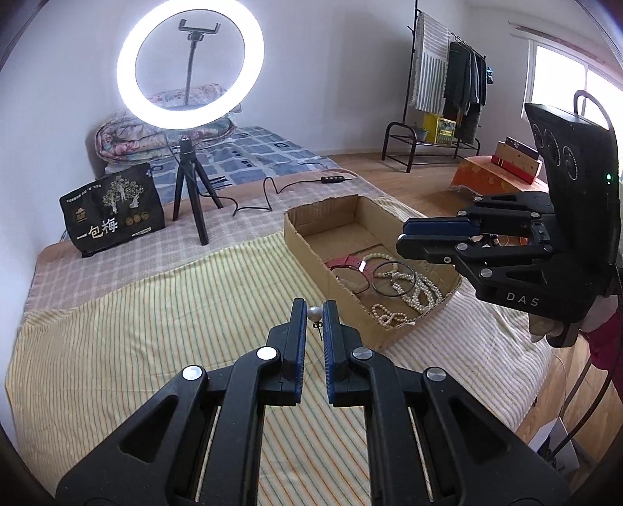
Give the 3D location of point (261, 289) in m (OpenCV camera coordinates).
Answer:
(-0.074, 0.063, 0.340)

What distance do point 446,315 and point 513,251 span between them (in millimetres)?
243

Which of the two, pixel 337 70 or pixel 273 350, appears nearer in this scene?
pixel 273 350

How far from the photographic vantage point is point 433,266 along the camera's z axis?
344 millimetres

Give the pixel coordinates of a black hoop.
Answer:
[393,279]

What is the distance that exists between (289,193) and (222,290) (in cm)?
33.1

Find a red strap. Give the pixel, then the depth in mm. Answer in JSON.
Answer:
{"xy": [347, 262], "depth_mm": 306}

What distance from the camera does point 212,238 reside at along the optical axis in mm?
432

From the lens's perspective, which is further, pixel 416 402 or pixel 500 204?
pixel 500 204

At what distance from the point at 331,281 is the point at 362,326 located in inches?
2.64

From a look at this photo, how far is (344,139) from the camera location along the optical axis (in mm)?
1963

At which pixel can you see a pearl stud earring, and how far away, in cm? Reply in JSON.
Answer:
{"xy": [314, 312], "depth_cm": 11.8}

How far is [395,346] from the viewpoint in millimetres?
274

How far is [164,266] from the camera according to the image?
0.358 metres

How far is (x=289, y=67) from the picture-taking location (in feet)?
4.493

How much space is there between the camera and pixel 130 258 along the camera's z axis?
36.5 centimetres

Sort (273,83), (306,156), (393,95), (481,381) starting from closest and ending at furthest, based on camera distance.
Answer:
(481,381) → (306,156) → (273,83) → (393,95)

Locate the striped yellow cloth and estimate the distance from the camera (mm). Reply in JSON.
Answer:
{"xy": [156, 331], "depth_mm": 259}

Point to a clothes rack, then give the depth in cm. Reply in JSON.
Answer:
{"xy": [448, 78], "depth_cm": 155.7}

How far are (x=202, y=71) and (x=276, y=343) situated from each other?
1.692 m

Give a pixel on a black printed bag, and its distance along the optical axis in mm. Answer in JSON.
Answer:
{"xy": [113, 212], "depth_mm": 364}

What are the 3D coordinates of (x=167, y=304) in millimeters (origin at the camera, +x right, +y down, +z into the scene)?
(-211, 85, 297)

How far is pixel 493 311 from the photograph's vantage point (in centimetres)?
30.8
